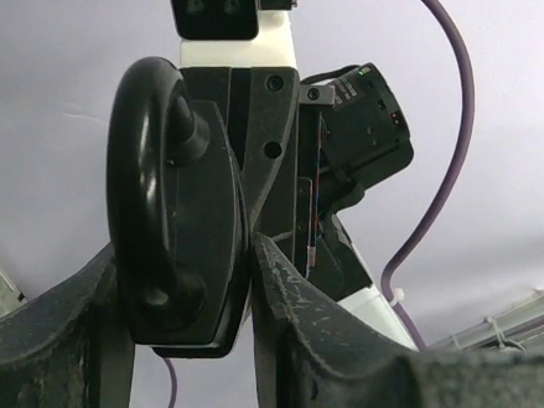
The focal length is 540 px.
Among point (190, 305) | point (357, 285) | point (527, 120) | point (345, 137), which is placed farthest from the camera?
point (527, 120)

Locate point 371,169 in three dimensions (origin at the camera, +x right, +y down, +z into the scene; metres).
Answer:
(0.061, -0.022, 0.338)

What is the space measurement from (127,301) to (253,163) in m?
0.127

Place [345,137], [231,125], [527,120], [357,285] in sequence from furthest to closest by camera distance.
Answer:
[527,120] > [357,285] > [345,137] > [231,125]

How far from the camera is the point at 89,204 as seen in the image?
712mm

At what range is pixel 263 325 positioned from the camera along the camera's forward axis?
0.375ft

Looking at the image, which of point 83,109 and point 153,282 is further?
point 83,109

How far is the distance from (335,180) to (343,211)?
411 mm

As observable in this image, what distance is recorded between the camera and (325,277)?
35.0 centimetres

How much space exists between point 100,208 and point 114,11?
0.853 ft

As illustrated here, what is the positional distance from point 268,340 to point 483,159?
0.690m

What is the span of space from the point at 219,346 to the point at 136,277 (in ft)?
0.114

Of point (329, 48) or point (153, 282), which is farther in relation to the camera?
point (329, 48)

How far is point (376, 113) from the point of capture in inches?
12.82

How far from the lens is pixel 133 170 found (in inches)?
3.50

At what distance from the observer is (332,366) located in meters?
0.065

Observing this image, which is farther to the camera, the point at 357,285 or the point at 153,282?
the point at 357,285

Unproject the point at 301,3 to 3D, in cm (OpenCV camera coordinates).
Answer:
(3.5, -24.3, 64.2)

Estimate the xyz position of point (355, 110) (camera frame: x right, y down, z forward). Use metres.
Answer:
(0.049, -0.056, 0.326)

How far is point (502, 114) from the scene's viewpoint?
27.97 inches

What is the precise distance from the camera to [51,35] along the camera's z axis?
63.2cm

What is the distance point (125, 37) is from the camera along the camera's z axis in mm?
640

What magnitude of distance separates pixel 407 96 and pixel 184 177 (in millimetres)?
611
